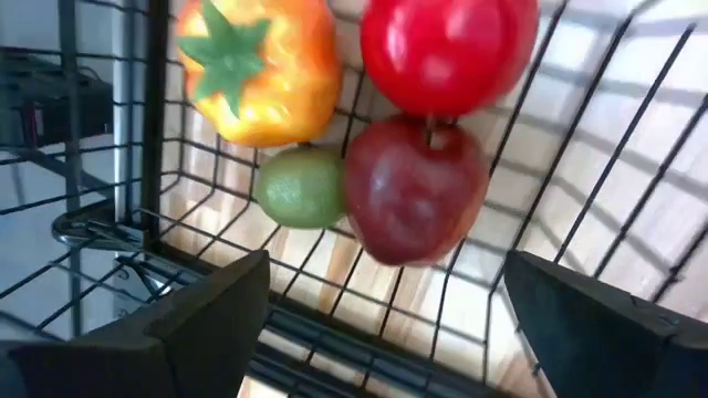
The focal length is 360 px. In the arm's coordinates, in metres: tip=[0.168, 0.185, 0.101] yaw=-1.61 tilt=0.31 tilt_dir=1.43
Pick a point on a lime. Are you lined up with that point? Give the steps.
Lime: at (299, 184)
Where the gripper would land: (415, 214)
Error right in the picture: about -0.062 m
Error up in the picture: about 0.005 m
Picture right, in the arm's axes = (cos(yaw), sin(yaw)) = (cos(-1.61), sin(-1.61)) = (-0.039, -0.999)
Picture up, in the arm's axes = (-sin(yaw), cos(yaw)) = (0.999, -0.039)
Move = error right * picture right + error up * picture up = -0.062 * (-0.039, -0.999) + 0.005 * (0.999, -0.039) = (0.007, 0.062) m
New position = tip + move = (0.168, 0.185) + (0.007, 0.062) = (0.175, 0.247) m
Length of the move = sqrt(0.007^2 + 0.062^2) = 0.062 m
Lined up (within 0.02 m)? 0.062 >= 0.02, so no
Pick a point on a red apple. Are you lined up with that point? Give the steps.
Red apple: at (416, 182)
Where the gripper would land: (415, 214)
Error right in the picture: about -0.001 m
Error up in the picture: about 0.014 m
Picture right, in the arm's axes = (cos(yaw), sin(yaw)) = (cos(-1.61), sin(-1.61)) = (-0.039, -0.999)
Picture up, in the arm's axes = (-sin(yaw), cos(yaw)) = (0.999, -0.039)
Move = error right * picture right + error up * picture up = -0.001 * (-0.039, -0.999) + 0.014 * (0.999, -0.039) = (0.014, 0.000) m
New position = tip + move = (0.168, 0.185) + (0.014, 0.000) = (0.182, 0.185) m
Length of the move = sqrt(0.014^2 + 0.000^2) = 0.014 m
Lined up (within 0.02 m)? 0.014 < 0.02, so yes
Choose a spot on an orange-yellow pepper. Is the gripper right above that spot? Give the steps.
Orange-yellow pepper: at (259, 56)
Where the gripper would land: (415, 214)
Error right in the picture: about -0.067 m
Error up in the picture: about 0.063 m
Picture right, in the arm's axes = (cos(yaw), sin(yaw)) = (cos(-1.61), sin(-1.61)) = (-0.039, -0.999)
Picture up, in the arm's axes = (-sin(yaw), cos(yaw)) = (0.999, -0.039)
Move = error right * picture right + error up * picture up = -0.067 * (-0.039, -0.999) + 0.063 * (0.999, -0.039) = (0.066, 0.064) m
New position = tip + move = (0.168, 0.185) + (0.066, 0.064) = (0.234, 0.249) m
Length of the move = sqrt(0.066^2 + 0.064^2) = 0.092 m
Lined up (within 0.02 m)? 0.092 >= 0.02, so no
